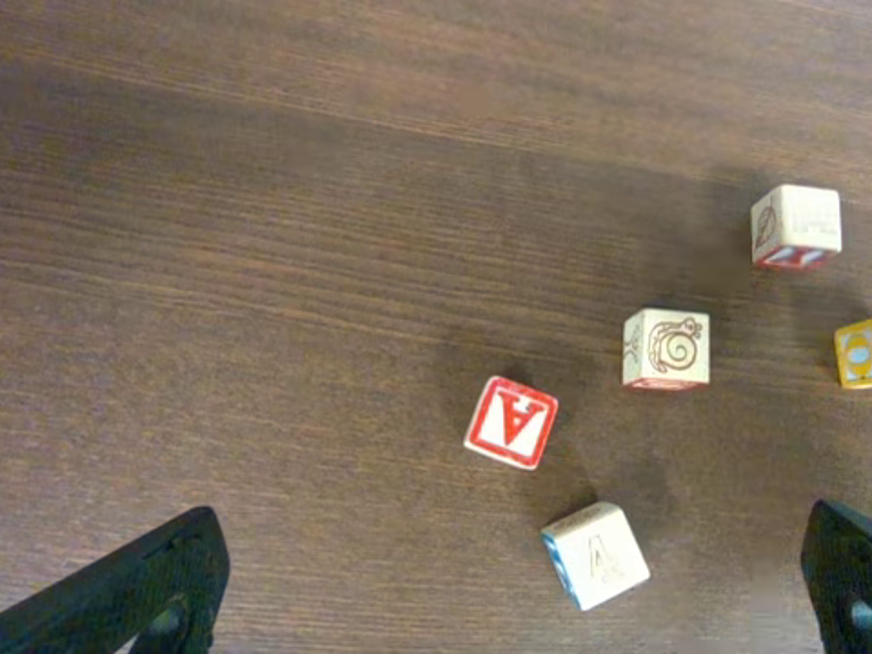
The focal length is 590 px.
(1) Under 100 mm from my fingertips to the red-faced cube at (515, 411)? Write 1 for yes and 0 for no.
Solution: 0
(2) nearest to the jaws — the pale cube at (593, 545) or the snail-print block at (665, 335)?
Solution: the pale cube
